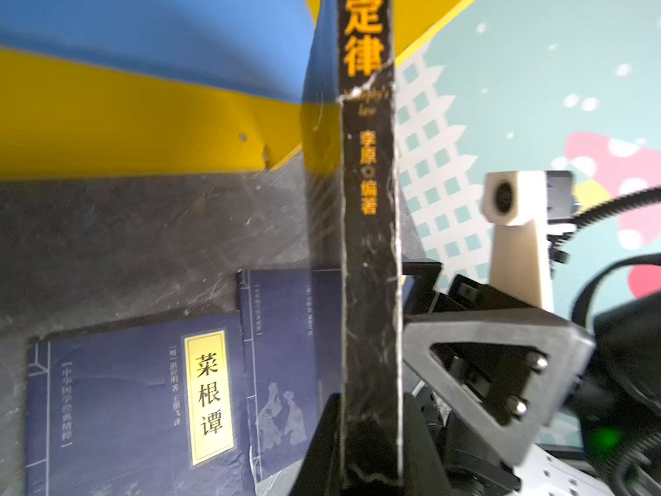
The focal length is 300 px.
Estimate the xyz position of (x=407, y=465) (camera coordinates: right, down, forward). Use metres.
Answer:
(0.017, 0.044, 0.062)

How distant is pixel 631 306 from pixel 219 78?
0.30 meters

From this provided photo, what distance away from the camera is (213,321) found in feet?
0.92

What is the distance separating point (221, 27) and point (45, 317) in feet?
0.74

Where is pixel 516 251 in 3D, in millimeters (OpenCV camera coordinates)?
(113, 2, 164)

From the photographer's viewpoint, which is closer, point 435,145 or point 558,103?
point 558,103

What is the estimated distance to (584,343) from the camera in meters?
0.11

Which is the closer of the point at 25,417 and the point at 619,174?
the point at 25,417

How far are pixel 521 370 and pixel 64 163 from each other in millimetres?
335

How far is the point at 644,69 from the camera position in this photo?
0.36 meters

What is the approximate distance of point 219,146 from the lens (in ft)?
1.13

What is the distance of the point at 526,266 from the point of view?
0.16 metres

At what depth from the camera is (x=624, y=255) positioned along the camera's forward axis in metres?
0.42

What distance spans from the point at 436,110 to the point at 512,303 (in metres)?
0.52

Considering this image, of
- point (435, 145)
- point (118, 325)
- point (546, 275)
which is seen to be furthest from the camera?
point (435, 145)

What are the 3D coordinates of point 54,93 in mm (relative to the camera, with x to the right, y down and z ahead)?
(-213, -113, 262)

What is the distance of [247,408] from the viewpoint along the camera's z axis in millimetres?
285

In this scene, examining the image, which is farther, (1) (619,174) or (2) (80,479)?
(1) (619,174)

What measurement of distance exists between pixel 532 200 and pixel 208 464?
301 mm

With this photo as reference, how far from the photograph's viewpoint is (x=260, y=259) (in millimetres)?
348

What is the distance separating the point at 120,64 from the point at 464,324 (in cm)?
21.5

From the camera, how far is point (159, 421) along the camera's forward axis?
9.69 inches

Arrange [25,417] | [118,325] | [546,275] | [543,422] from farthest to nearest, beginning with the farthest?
1. [118,325]
2. [25,417]
3. [546,275]
4. [543,422]
